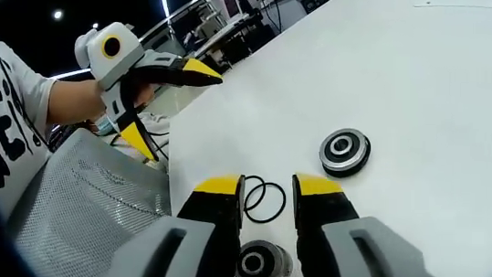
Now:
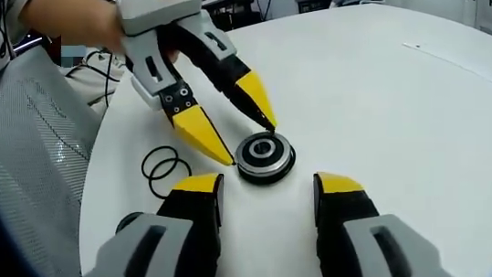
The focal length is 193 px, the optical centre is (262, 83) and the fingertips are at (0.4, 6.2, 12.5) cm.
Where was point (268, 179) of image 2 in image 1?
[351, 170]
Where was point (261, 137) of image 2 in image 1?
[338, 135]
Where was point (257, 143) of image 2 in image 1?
[336, 142]
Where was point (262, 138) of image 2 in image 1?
[339, 136]
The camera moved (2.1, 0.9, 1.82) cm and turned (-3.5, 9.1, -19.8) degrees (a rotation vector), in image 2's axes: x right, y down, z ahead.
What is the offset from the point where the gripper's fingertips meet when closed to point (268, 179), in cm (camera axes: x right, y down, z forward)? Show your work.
Match in image 1: (351, 170)
Lens distortion: too large to triangulate
Depth by eye ≈ 12.4 cm
Right of the camera ≈ 0.4 cm
Down from the camera ≈ 6.7 cm
Offset = (right, down, depth) - fingertips = (0.4, 6.7, 12.4) - (0.4, 6.2, 12.5) = (0.0, 0.5, -0.1) cm
Would closing now pinch that exact spot? yes
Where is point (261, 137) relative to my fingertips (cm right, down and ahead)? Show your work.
Match in image 1: (338, 135)
Lens distortion: too large to triangulate
Depth by eye ≈ 14.7 cm
Right of the camera = (x - centre x) · depth / focal length = (261 - 262) · 14.7 / 193 = -0.1 cm
Down from the camera = (y - centre y) · depth / focal length = (137 - 83) · 14.7 / 193 = 4.1 cm
Offset = (right, down, depth) - fingertips = (-0.1, 4.1, 14.7) - (0.4, 6.2, 12.5) = (-0.5, -2.1, 2.2) cm
Would closing now pinch that exact spot? no
